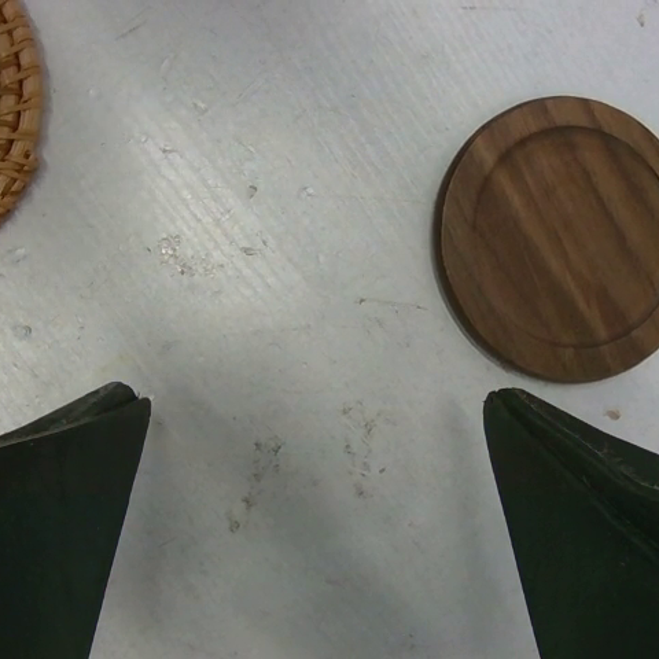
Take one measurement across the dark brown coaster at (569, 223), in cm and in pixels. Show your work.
Actual size ≈ 8.8 cm
Edges: (569, 98), (569, 380)
Size in the image = 380 − 98 = 282 px
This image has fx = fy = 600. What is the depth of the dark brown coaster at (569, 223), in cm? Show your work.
Distance from the camera = focal length × actual size ÷ size in the image = 600 × 8.8 ÷ 282 = 18.7 cm
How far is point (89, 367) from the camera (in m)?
0.165
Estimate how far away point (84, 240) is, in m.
0.166
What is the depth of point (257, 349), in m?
0.173
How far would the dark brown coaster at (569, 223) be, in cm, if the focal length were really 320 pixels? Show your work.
Distance from the camera = focal length × actual size ÷ size in the image = 320 × 8.8 ÷ 282 = 10.0 cm
